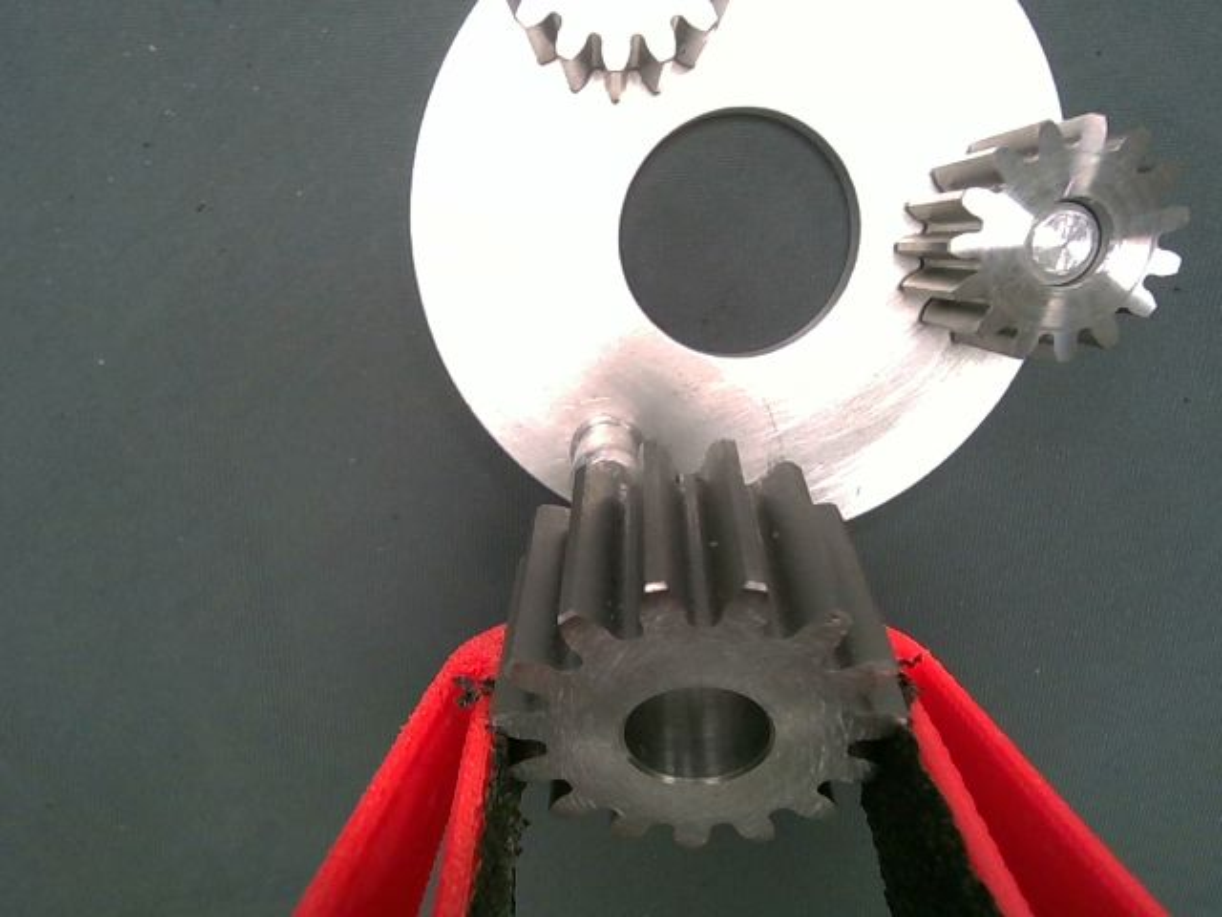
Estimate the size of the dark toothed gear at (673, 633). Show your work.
Physical size ≈ 4.7 cm
Edge pixels: (607, 461), (751, 837)
Apparent size = √((751 - 607)² + (837 - 461)²) = 403 px
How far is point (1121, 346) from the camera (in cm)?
16.6
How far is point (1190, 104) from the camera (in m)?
0.15
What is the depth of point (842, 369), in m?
0.16
